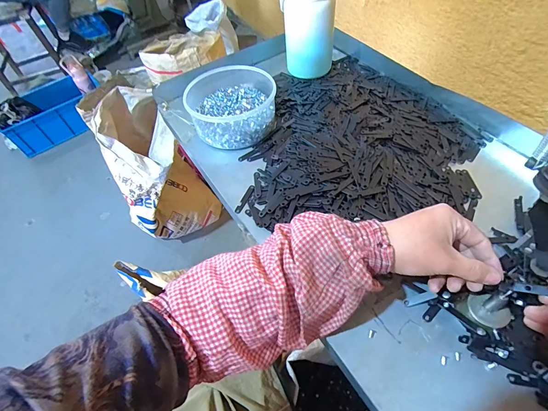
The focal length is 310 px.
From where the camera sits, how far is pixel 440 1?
117.0 centimetres

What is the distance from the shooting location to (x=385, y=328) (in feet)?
1.08

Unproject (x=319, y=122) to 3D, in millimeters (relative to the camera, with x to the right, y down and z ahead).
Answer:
(77, -142, 524)

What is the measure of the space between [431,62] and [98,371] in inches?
61.06

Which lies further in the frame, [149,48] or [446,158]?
[149,48]

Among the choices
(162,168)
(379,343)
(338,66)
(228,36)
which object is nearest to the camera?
(379,343)

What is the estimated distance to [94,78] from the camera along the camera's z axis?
7.378 ft

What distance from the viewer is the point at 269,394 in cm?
54.1

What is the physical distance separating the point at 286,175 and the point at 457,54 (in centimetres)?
117.1

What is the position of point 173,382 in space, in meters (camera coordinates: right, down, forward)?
(-0.084, 0.149, 0.258)

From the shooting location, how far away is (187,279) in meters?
0.31

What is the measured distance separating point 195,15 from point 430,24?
165.3 cm

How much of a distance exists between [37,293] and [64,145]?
110.3 cm

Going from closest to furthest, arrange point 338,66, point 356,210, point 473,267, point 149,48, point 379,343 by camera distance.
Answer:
point 473,267, point 379,343, point 356,210, point 338,66, point 149,48

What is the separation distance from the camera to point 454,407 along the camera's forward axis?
0.925ft

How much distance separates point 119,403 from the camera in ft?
0.72

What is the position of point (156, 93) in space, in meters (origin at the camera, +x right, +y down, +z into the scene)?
(-0.231, -0.221, 0.607)

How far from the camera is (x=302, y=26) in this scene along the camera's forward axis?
1.826 feet

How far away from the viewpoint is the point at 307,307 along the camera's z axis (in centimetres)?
28.0

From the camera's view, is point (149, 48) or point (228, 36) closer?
point (149, 48)

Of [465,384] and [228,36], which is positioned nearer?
[465,384]

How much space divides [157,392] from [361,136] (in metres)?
0.41

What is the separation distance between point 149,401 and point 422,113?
20.87 inches
